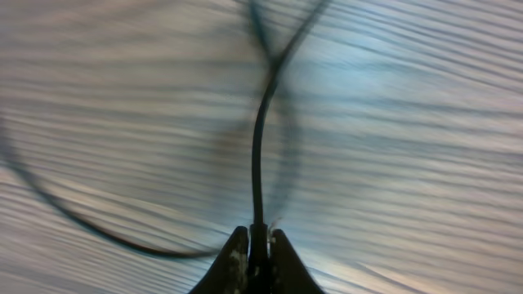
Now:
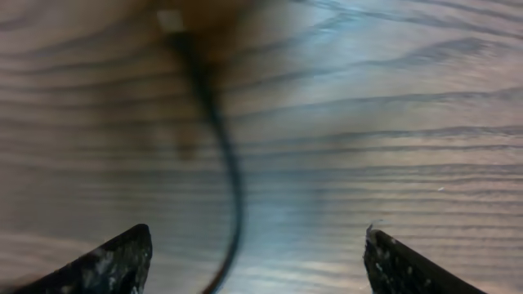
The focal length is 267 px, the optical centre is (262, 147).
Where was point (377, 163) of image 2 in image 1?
[197, 112]
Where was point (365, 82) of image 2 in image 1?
[182, 45]
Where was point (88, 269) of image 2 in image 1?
on the gripper
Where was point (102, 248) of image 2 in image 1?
on the gripper
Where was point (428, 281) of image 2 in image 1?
on the gripper
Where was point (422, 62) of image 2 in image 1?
[221, 34]
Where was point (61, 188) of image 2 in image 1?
out of view
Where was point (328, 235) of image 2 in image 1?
[164, 175]
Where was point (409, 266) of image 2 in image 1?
on the gripper
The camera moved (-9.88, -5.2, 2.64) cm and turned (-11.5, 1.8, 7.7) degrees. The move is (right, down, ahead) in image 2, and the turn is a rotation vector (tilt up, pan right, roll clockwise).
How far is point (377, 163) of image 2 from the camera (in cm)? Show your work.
Same point in image 1: (197, 112)
Lens distortion: small
Without the rotation = (197, 112) rotated by (11.5, -1.8, -7.7) degrees = (177, 65)
Shift in x = 177 − 377 = -200 px
Pixels from centre = 177 − 262 = -85 px
Depth = (focal length × move right − pixels from centre × move ahead) ÷ shift = (267 × (-9.88) − (-85) × 2.64) ÷ (-200) = (-2637.96 − (-224.4)) ÷ (-200) = -2413.56 ÷ (-200) = 12.1 cm
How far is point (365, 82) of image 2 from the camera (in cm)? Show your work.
Same point in image 1: (182, 45)
Lens distortion: small
Without the rotation = (182, 45) rotated by (11.5, -1.8, -7.7) degrees = (146, -10)
Shift in x = 146 − 365 = -219 px
Pixels from centre = 146 − 262 = -116 px
Depth = (focal length × move right − pixels from centre × move ahead) ÷ shift = (267 × (-9.88) − (-116) × 2.64) ÷ (-219) = (-2637.96 − (-306.24)) ÷ (-219) = -2331.72 ÷ (-219) = 10.6 cm
